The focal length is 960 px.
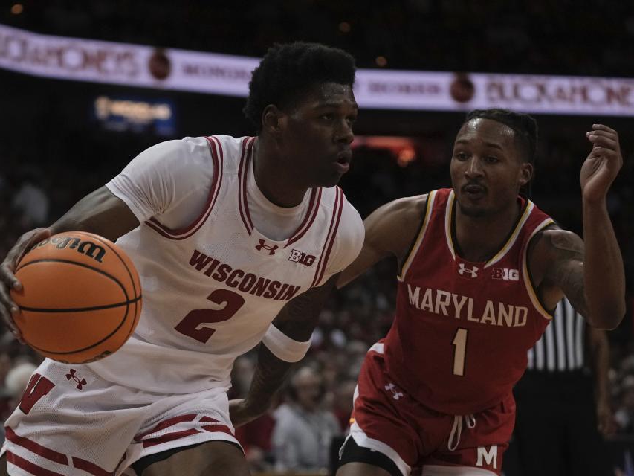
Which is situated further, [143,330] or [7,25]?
[7,25]

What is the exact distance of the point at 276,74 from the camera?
3516 millimetres

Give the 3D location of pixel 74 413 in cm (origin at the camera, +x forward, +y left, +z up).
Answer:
(336, 85, -61)

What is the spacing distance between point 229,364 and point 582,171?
4.99ft

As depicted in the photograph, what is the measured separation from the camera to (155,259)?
136 inches

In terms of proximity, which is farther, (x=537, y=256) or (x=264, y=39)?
(x=264, y=39)

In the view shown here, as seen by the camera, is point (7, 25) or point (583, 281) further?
point (7, 25)

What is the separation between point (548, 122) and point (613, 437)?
16050 millimetres

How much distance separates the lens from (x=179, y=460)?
3257 mm

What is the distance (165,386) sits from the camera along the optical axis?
11.3 feet

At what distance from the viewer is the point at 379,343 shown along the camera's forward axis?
4.30 meters

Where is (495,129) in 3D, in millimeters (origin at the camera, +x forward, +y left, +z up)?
(3990, -747, 456)

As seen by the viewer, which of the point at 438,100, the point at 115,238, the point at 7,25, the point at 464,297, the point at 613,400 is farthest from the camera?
the point at 438,100

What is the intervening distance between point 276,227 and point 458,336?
3.07 feet

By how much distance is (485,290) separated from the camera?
12.8 ft

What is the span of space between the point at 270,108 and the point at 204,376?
1019mm

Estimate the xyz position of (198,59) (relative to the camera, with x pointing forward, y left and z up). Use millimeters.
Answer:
(19881, 2453, 3696)

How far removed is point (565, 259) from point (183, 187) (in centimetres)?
157

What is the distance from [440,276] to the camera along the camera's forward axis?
3964mm

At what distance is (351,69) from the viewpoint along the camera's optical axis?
3.51 meters

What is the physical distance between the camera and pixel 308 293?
3958 mm

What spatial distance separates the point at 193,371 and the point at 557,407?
3627 millimetres

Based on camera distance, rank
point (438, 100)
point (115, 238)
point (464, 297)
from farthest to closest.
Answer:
point (438, 100)
point (464, 297)
point (115, 238)
